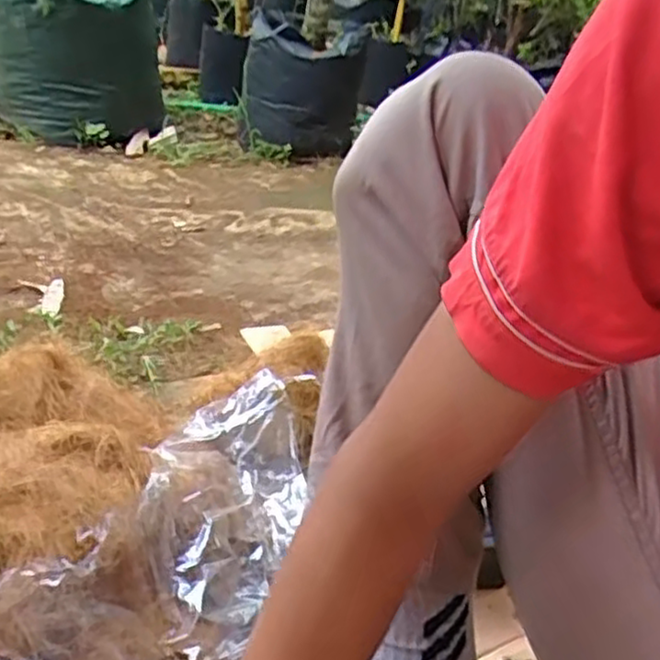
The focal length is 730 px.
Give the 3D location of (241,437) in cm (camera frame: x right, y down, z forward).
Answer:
(-9.2, 11.1, 74.9)

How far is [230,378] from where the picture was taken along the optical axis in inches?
32.12

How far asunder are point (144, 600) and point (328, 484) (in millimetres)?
286

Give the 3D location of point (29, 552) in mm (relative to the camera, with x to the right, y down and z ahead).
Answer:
(-230, 171, 553)

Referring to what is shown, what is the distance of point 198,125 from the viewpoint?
78.98 inches

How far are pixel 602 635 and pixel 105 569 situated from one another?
1.211 ft

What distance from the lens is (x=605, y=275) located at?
0.965 ft

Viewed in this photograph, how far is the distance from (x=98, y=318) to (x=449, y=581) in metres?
0.739

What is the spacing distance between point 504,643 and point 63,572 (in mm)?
415

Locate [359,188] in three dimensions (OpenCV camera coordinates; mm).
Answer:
(19, -90, 465)

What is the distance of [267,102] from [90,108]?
0.444 meters

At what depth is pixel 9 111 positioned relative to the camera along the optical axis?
5.818 ft

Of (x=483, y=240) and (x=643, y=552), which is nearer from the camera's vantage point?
(x=483, y=240)

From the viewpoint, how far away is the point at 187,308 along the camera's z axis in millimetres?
1152

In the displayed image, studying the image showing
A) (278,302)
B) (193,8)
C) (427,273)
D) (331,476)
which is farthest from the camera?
(193,8)

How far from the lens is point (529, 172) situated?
310mm

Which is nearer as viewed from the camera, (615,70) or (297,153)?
(615,70)

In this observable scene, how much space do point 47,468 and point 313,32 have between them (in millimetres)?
1459

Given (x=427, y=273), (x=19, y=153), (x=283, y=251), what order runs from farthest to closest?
1. (x=19, y=153)
2. (x=283, y=251)
3. (x=427, y=273)

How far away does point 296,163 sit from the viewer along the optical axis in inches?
72.80

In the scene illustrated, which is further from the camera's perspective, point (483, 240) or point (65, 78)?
point (65, 78)

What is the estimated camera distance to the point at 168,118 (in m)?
1.997

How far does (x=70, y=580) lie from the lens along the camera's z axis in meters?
0.555
